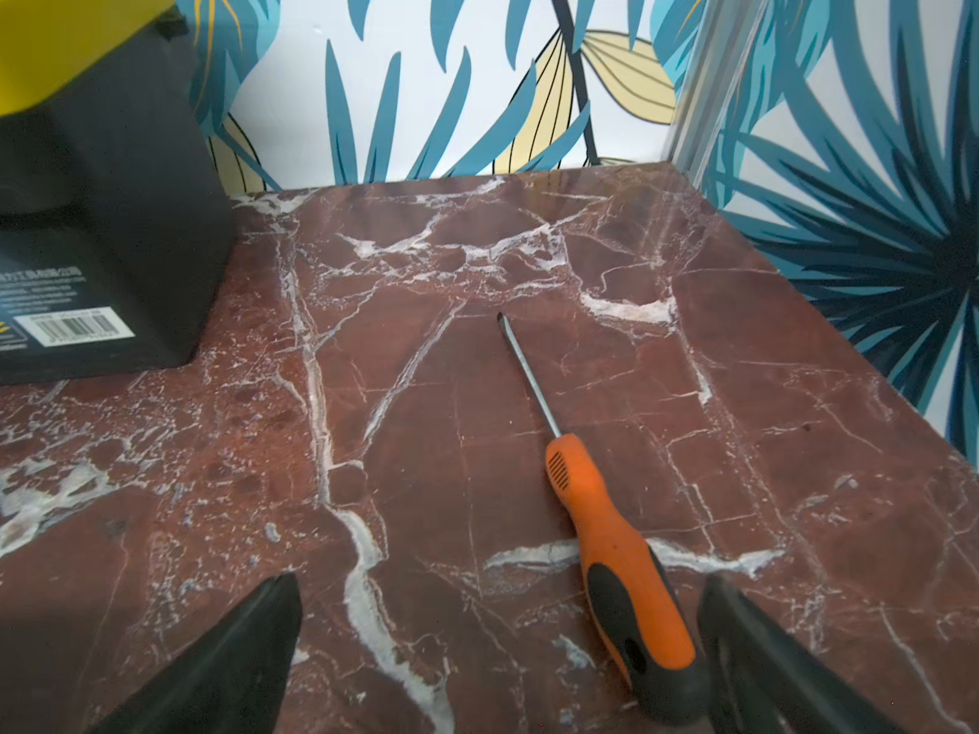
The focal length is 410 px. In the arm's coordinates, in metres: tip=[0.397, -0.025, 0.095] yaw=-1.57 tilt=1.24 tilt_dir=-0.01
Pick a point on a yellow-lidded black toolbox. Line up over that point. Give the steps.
Yellow-lidded black toolbox: pixel (75, 230)
Where the gripper would land: (487, 671)
Offset right in the image ≈ -0.171 m
Offset up in the image ≈ 0.120 m
Image right, in the arm's axes = (cos(yaw), sin(yaw)) = (cos(-1.57), sin(-1.57)) = (0.001, -1.000)
Image up, in the arm's axes = (-sin(yaw), cos(yaw)) = (1.000, 0.001)
Move = offset right × image right + offset up × image up = -0.171 × (0.001, -1.000) + 0.120 × (1.000, 0.001) = (0.120, 0.171) m
Goal = tip + move = (0.397, -0.025) + (0.120, 0.171) = (0.517, 0.146) m
Distance to move = √(0.120² + 0.171²) = 0.209 m
Lined up already (within 0.02 m)? 0.209 ≥ 0.02, so no
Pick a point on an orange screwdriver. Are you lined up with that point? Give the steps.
Orange screwdriver: pixel (646, 638)
Where the gripper would land: (487, 671)
Offset right in the image ≈ 0.052 m
Offset up in the image ≈ 0.004 m
Image right, in the arm's axes = (cos(yaw), sin(yaw)) = (cos(-1.57), sin(-1.57)) = (0.001, -1.000)
Image up, in the arm's axes = (-sin(yaw), cos(yaw)) = (1.000, 0.001)
Move = offset right × image right + offset up × image up = 0.052 × (0.001, -1.000) + 0.004 × (1.000, 0.001) = (0.004, -0.052) m
Goal = tip + move = (0.397, -0.025) + (0.004, -0.052) = (0.401, -0.077) m
Distance to move = √(0.004² + (-0.052)²) = 0.052 m
Lined up (within 0.02 m)? 0.052 ≥ 0.02, so no
